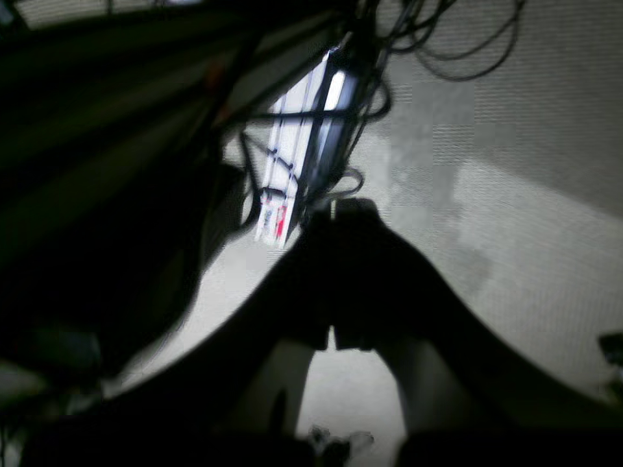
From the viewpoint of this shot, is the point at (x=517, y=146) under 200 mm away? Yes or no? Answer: no
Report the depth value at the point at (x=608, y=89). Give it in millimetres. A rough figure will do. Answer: About 417 mm from the camera.
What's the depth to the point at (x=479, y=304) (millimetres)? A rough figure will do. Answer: Approximately 665 mm.
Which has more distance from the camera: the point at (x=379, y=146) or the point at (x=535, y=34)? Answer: the point at (x=379, y=146)
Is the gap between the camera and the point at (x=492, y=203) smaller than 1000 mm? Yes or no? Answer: yes
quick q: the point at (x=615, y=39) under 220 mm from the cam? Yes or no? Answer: no
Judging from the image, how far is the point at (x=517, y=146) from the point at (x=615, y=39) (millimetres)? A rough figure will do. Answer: Around 161 mm, point to point.
